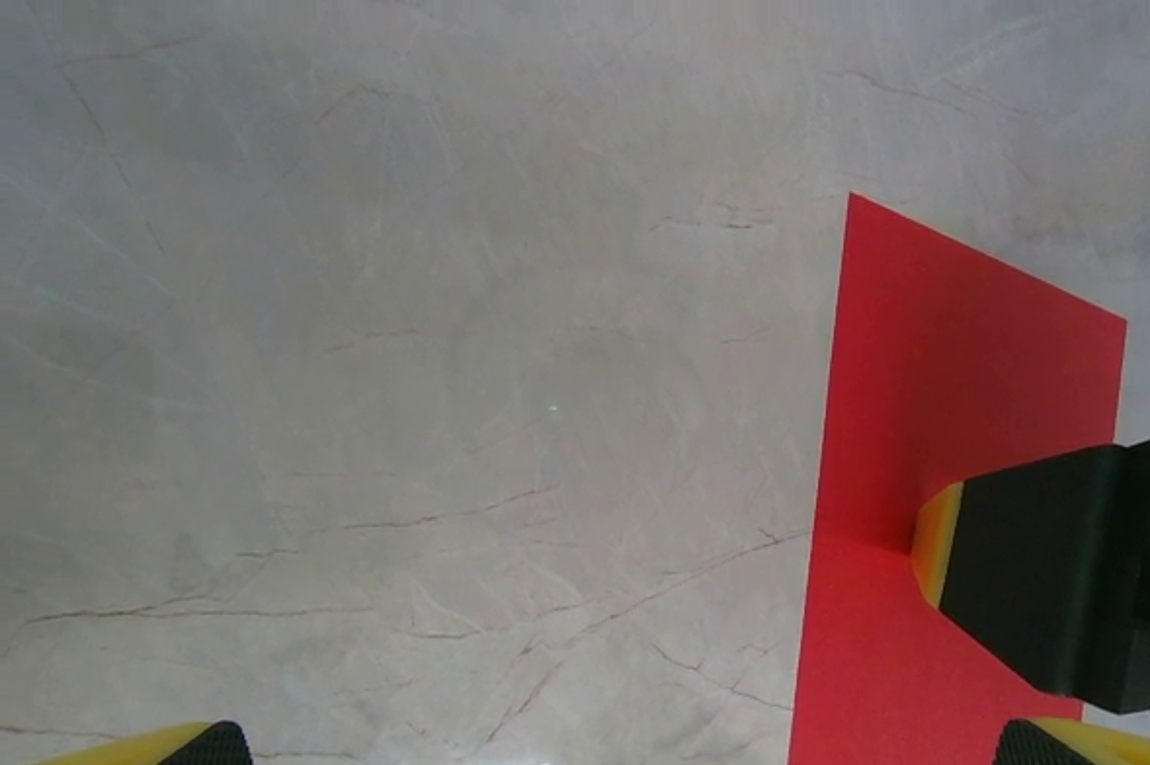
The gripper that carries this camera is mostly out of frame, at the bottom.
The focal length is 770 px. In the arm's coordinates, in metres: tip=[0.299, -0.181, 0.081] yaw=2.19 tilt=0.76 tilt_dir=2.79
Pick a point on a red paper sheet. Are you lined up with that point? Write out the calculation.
Red paper sheet: pixel (973, 369)
Going straight down, the gripper lands at: (408, 646)
Error right in the image ~ 0.193 m
Error up in the image ~ 0.059 m
Image right, in the arm's axes = (cos(yaw), sin(yaw)) = (cos(2.19), sin(2.19)) = (-0.580, 0.814)
Image up, in the arm's axes = (-sin(yaw), cos(yaw)) = (-0.814, -0.580)
Move = error right * image right + error up * image up = 0.193 * (-0.580, 0.814) + 0.059 * (-0.814, -0.580) = (-0.160, 0.123) m
New position = tip + move = (0.299, -0.181) + (-0.160, 0.123) = (0.139, -0.058) m
Distance to move = sqrt((-0.160)**2 + 0.123**2) = 0.202 m
Lined up (within 0.02 m)? 0.202 >= 0.02, so no
